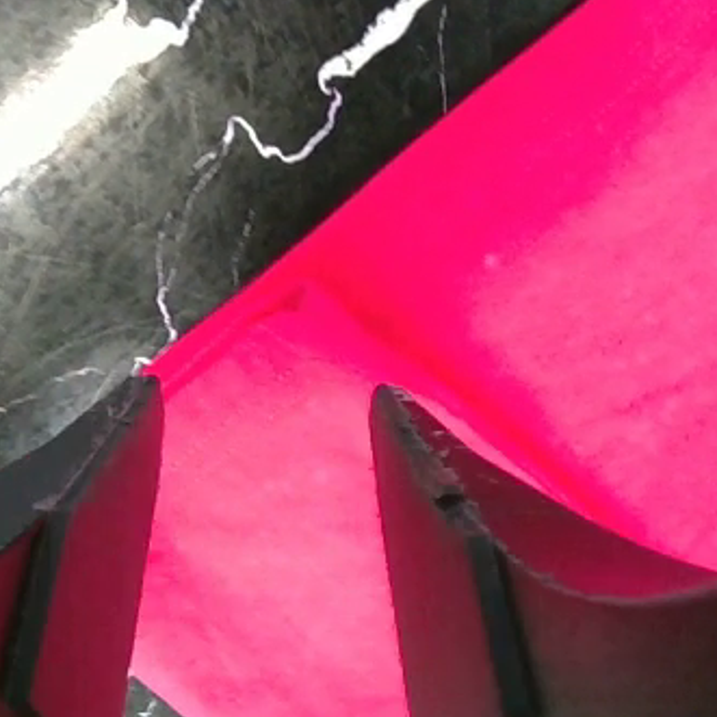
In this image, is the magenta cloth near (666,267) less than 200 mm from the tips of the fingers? yes
